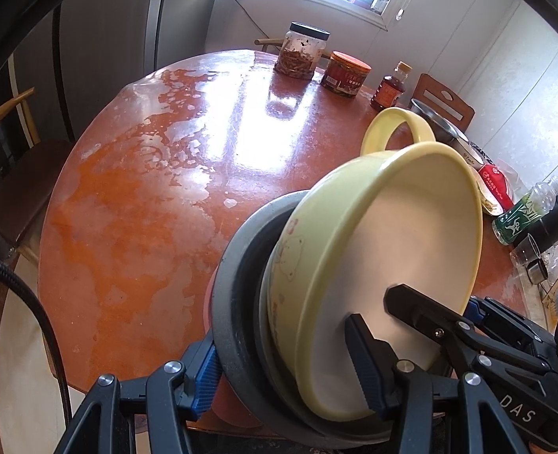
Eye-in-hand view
farther object (the spot at (168, 229) | the spot at (448, 195)):
The spot at (168, 229)
Euclidean the spot at (388, 159)–the spot at (448, 195):
6.0 cm
distance from camera to the spot at (246, 299):
9.8 cm
the spot at (94, 243) distance to camera:
17.0 cm
farther one between the spot at (388, 159) and the spot at (387, 80):
The spot at (387, 80)
distance from the spot at (246, 299) to the spot at (94, 243):
17.0 cm
the spot at (273, 367) camera range:
8.3 cm
